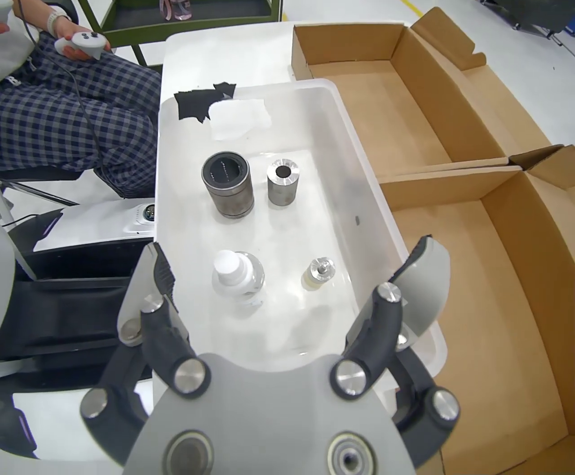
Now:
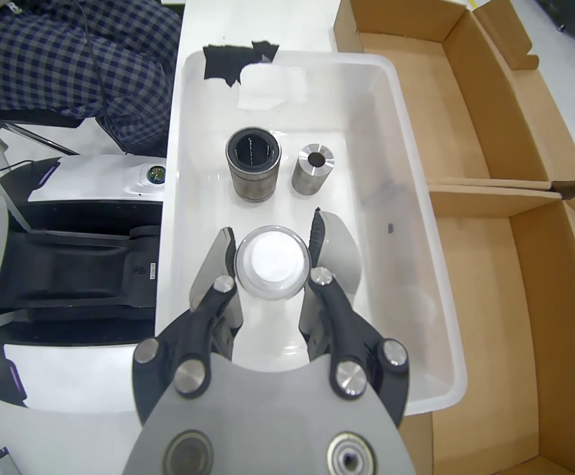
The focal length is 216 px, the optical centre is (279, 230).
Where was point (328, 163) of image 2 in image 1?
[293, 173]
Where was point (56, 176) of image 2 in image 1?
[59, 226]
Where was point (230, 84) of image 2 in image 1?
[201, 121]
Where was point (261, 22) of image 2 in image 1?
[229, 69]
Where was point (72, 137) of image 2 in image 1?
[74, 191]
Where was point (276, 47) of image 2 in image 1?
[233, 85]
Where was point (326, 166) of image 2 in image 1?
[292, 175]
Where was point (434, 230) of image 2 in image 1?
[388, 211]
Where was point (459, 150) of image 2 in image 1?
[419, 147]
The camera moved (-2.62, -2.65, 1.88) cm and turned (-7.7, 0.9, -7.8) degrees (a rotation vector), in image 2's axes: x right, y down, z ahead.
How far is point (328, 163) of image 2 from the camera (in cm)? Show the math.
Same point in image 1: (293, 173)
Lens distortion: small
Corrected for the turn = (293, 173) rotated by (7.7, -0.9, 7.8) degrees = (300, 143)
Parallax in x = 300 - 328 = -28 px
Pixels from centre = 300 - 279 = 21 px
Depth = (focal length * move right - pixels from centre * move ahead) / parallax = (216 * (-2.62) - 21 * 1.88) / (-28) = (-565.92 - 39.48) / (-28) = -605.4 / (-28) = 21.6 cm
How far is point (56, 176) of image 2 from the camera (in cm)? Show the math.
Same point in image 1: (59, 226)
Lens distortion: too large to triangulate
Estimated depth ~ 47.7 cm
